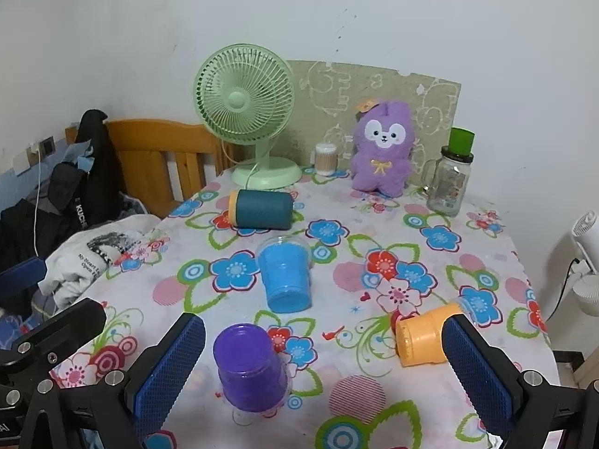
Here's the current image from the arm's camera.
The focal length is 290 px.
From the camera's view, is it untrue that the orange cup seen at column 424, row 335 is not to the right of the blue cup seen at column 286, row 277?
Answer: yes
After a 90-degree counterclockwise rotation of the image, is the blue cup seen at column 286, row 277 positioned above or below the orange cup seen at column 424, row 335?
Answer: below
